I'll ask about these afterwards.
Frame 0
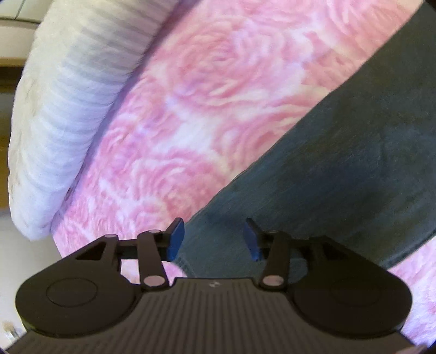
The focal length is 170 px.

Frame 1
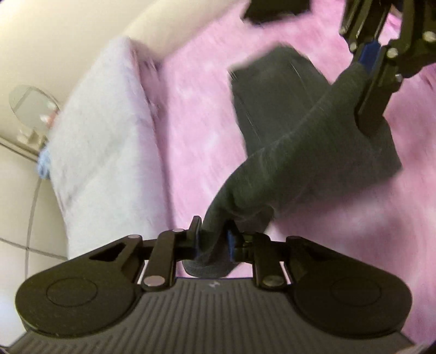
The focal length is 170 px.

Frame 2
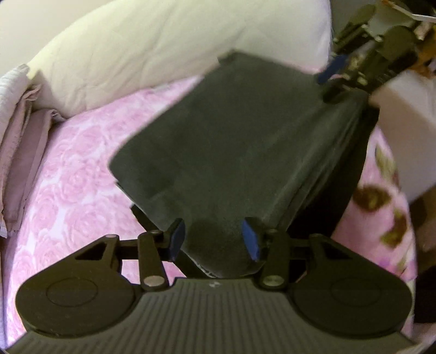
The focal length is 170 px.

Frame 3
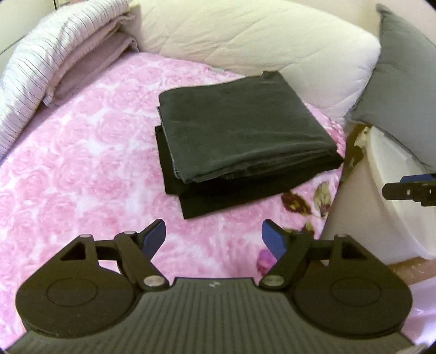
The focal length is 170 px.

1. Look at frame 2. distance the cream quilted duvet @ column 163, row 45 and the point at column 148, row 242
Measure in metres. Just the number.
0.502
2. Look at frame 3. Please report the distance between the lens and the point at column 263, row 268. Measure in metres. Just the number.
0.251
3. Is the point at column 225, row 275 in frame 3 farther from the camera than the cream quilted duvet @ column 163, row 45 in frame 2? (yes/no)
No.
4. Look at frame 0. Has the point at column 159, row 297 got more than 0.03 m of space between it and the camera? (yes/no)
Yes.
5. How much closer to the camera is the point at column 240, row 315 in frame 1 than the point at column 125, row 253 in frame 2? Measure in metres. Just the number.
0.041
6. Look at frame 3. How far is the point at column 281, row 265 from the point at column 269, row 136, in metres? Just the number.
0.285
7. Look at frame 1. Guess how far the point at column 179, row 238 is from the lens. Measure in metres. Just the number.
0.099
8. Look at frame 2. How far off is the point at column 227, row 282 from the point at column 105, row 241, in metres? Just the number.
0.071
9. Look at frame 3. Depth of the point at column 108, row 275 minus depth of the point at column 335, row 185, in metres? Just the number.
-0.287
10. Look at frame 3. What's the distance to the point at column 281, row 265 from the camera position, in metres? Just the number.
0.062
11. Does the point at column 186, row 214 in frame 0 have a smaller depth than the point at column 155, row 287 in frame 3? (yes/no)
No.
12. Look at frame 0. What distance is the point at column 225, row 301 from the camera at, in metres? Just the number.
0.048
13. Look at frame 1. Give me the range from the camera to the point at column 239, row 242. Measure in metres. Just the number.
0.097
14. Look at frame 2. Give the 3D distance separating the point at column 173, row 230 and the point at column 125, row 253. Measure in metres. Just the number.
0.037
